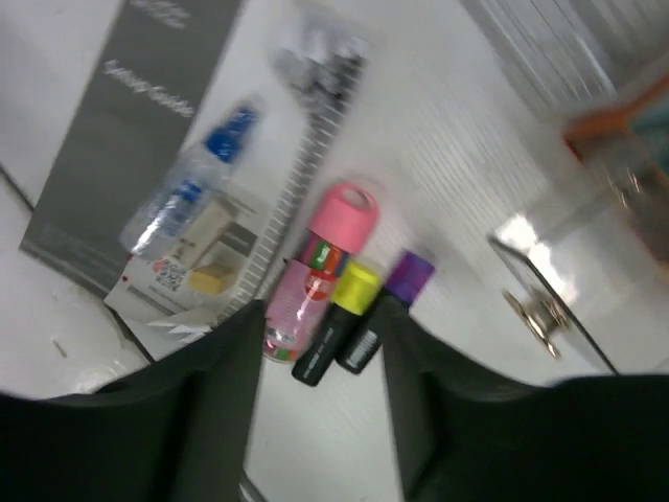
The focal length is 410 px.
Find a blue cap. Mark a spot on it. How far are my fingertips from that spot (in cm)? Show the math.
Where the fingertips would meet: pixel (322, 307), depth ≈ 14.9 cm
Blue cap: pixel (224, 143), depth ≈ 27.6 cm
Ahead = object depth - fingertip depth = 27.6 - 14.9 = 12.7 cm
Right of the fingertips ≈ -7.0 cm
Down from the fingertips ≈ -9.3 cm
Straight-line distance = sqrt(ahead^2 + right^2 + down^2) = sqrt(12.7^2 + (-7.0)^2 + (-9.3)^2) = 17.2 cm
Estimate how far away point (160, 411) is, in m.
0.062
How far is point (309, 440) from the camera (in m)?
0.350
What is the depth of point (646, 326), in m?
0.311
